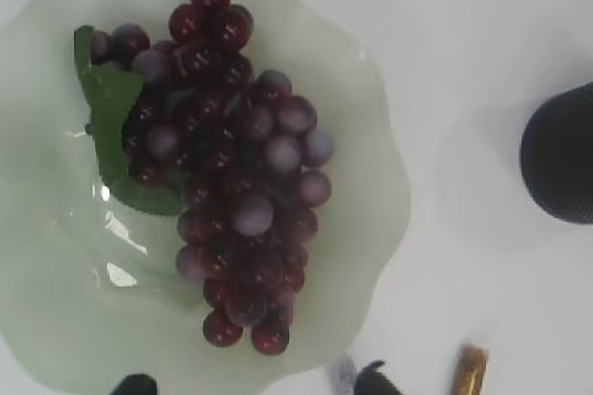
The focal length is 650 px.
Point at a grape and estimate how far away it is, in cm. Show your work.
Position in the image: (252, 210)
Opposite edges: (252, 193), (252, 235)
Size in pixels = 235 − 193 = 42 px
True size ≈ 1.8 cm
Distance = focal length × true size ÷ size in pixels = 650 × 1.8 ÷ 42 = 27.9 cm
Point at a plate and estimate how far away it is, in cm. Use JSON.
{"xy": [71, 270], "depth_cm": 33.5}
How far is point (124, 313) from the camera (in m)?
0.33
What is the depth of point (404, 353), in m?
0.37
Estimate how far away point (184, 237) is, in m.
0.30
